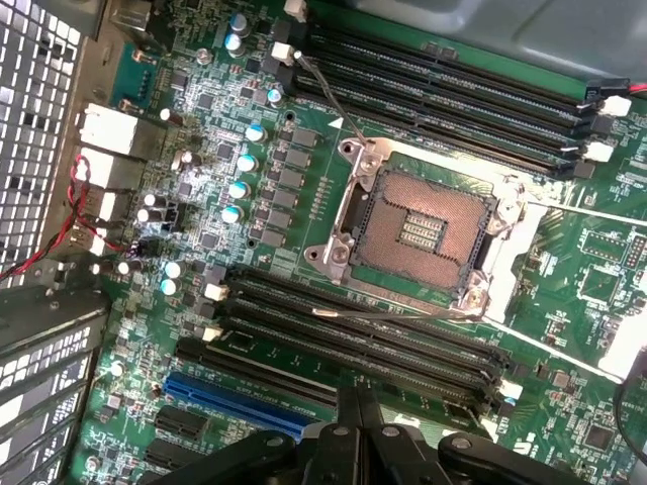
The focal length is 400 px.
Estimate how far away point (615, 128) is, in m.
0.187
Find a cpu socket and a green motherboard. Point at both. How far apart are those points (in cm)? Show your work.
Cpu socket: at (446, 239), depth ~ 19.7 cm
Green motherboard: at (578, 272), depth ~ 19.6 cm
Difference in the image plane ~ 6.8 cm
Depth difference = 19.7 - 19.6 = 0.1 cm
Straight-line distance = sqrt(difference in the image plane**2 + depth difference**2) = sqrt(6.8**2 + 0.1**2) = 6.8 cm
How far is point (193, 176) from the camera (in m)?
0.204
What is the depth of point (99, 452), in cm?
22.2
